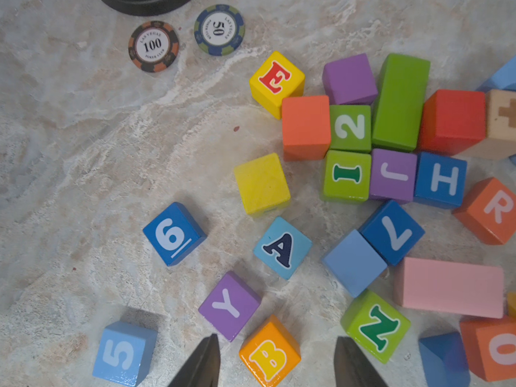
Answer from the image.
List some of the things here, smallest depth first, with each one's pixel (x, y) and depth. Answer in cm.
- green letter block: [375, 324], 15.2 cm
- yellow block: [263, 187], 15.6 cm
- pink rectangular block: [462, 288], 15.6 cm
- blue number block: [354, 262], 16.1 cm
- blue number block: [283, 247], 16.1 cm
- blue number block: [390, 230], 16.2 cm
- purple letter block: [228, 307], 16.3 cm
- blue number block: [440, 182], 16.4 cm
- purple letter block: [393, 173], 16.6 cm
- blue number block: [174, 233], 17.0 cm
- green letter block: [403, 80], 17.3 cm
- yellow block: [277, 79], 17.5 cm
- purple letter block: [351, 80], 17.6 cm
- poker chip: [219, 29], 20.1 cm
- poker chip: [153, 46], 20.2 cm

